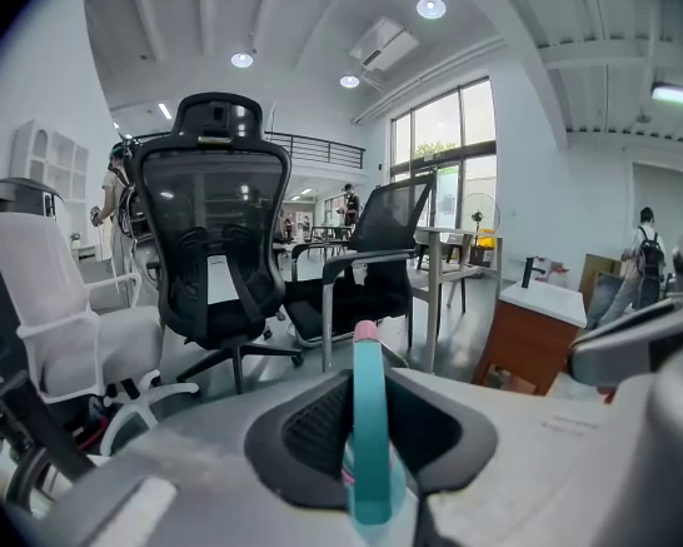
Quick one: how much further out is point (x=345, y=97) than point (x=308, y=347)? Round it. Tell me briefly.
3.1 m, approximately.
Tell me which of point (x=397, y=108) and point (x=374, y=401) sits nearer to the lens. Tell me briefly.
Point (x=374, y=401) is nearer.
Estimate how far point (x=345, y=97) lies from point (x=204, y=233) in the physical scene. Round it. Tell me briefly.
Approximately 6.1 m.
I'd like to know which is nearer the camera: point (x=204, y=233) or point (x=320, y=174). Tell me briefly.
Going with point (x=204, y=233).
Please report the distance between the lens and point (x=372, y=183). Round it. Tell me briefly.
The camera is 5.1 m from point (x=372, y=183).
